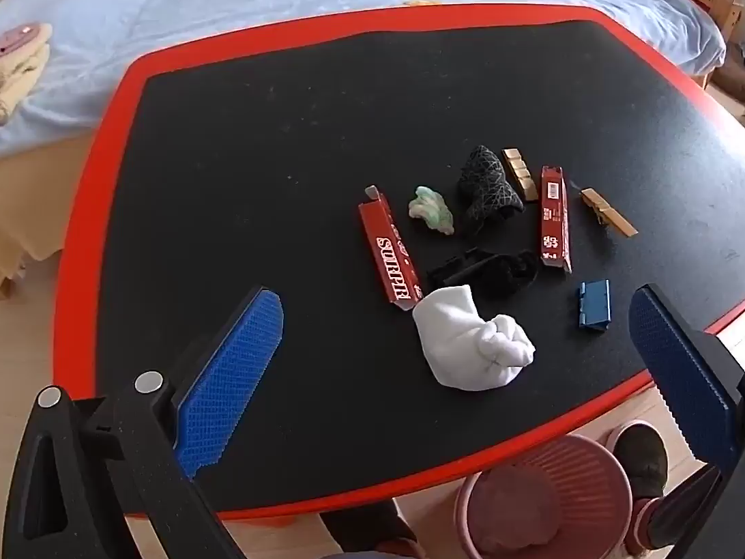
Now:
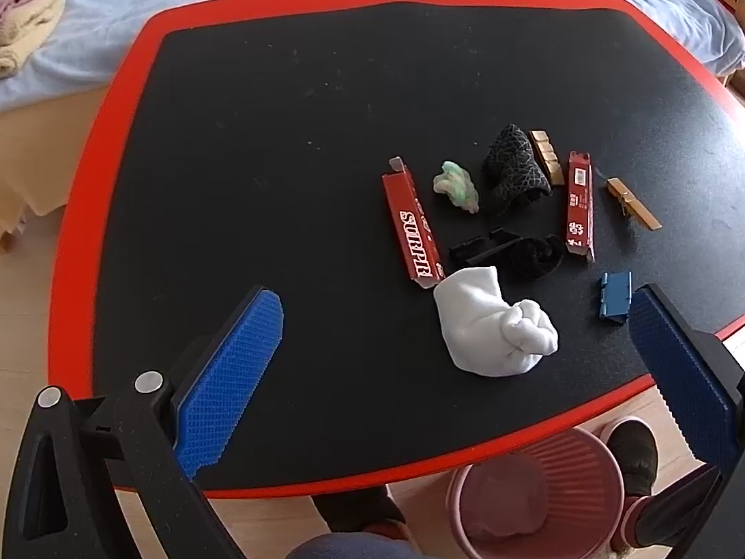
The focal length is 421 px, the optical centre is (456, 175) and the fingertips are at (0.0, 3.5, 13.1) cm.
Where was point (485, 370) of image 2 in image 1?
[466, 385]
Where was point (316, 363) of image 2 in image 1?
[306, 386]
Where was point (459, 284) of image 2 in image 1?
[435, 305]
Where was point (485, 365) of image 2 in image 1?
[465, 380]
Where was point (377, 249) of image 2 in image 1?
[356, 274]
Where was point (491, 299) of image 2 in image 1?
[467, 316]
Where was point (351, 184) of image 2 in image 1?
[329, 215]
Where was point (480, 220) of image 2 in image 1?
[457, 241]
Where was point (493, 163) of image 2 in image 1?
[465, 185]
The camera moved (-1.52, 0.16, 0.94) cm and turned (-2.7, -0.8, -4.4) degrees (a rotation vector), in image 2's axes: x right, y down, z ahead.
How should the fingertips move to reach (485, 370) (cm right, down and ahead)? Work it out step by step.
In image 1: (466, 385)
Lens distortion: too large to triangulate
Estimated depth ≈ 20.3 cm
Right of the camera ≈ 1.5 cm
Down from the camera ≈ 10.1 cm
From the fingertips = (right, down, depth) - fingertips = (1.5, 10.1, 20.3) - (0.0, 3.5, 13.1) = (1.5, 6.6, 7.2) cm
Between the fingers? no
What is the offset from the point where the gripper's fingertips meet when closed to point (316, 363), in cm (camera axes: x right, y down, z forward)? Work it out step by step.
In image 1: (306, 386)
Lens distortion: too large to triangulate
Estimated depth ≈ 20.3 cm
Right of the camera ≈ -7.5 cm
Down from the camera ≈ 10.1 cm
From the fingertips = (right, down, depth) - fingertips = (-7.5, 10.1, 20.3) - (0.0, 3.5, 13.1) = (-7.5, 6.6, 7.2) cm
Between the fingers? no
